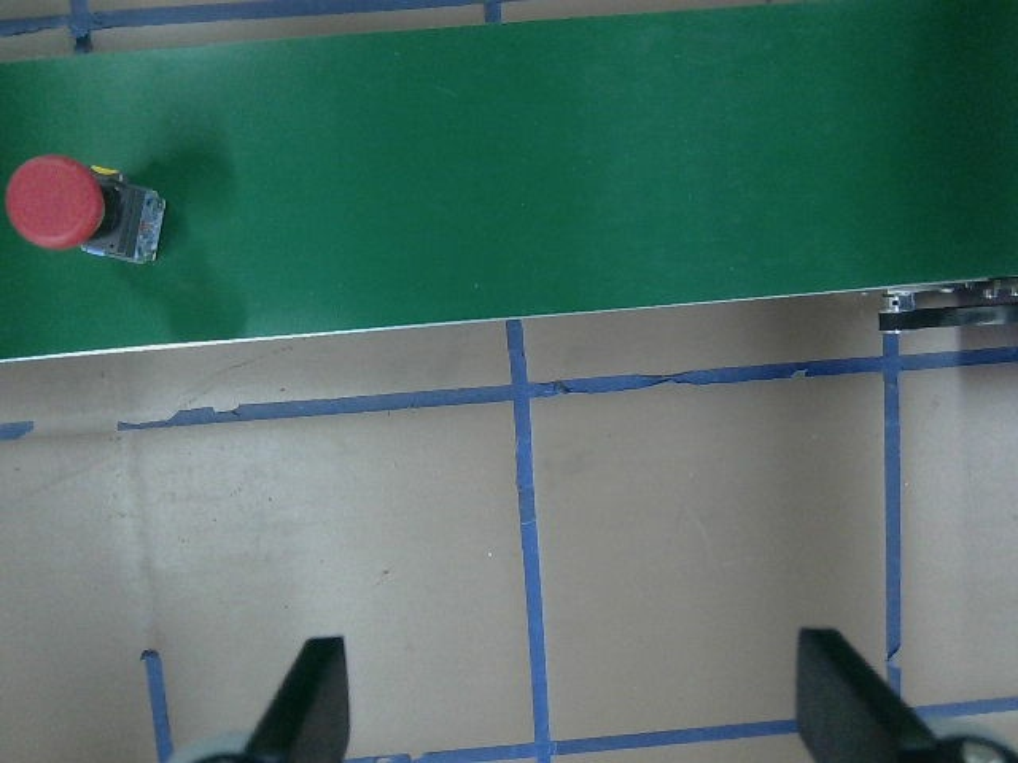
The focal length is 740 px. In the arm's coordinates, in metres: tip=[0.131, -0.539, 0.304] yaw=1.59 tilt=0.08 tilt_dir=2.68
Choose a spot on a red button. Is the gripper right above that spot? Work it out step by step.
Red button: at (54, 197)
Going straight down, the gripper lands at: (515, 454)
Error right in the picture ≈ -0.202 m
Error up in the picture ≈ 0.135 m
Picture right, in the arm's axes = (cos(yaw), sin(yaw)) = (cos(1.59), sin(1.59)) = (-0.019, 1.000)
Picture up, in the arm's axes = (-sin(yaw), cos(yaw)) = (-1.000, -0.019)
Move = error right · picture right + error up · picture up = -0.202 · (-0.019, 1.000) + 0.135 · (-1.000, -0.019) = (-0.131, -0.205) m
Goal = tip + move = (0.131, -0.539) + (-0.131, -0.205) = (0.000, -0.744) m
Length of the move = √((-0.131)² + (-0.205)²) = 0.243 m
Lined up (within 0.02 m)? 0.243 ≥ 0.02, so no
